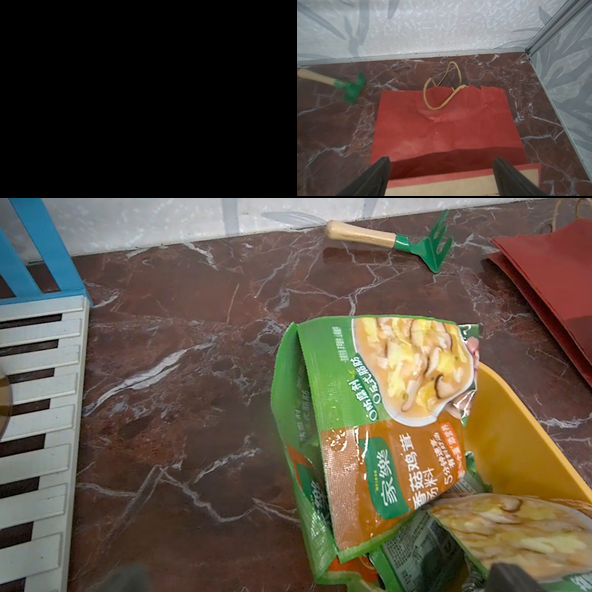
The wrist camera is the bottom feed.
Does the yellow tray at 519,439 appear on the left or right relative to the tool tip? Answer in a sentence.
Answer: I'd say right.
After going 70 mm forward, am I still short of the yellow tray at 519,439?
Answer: Yes.
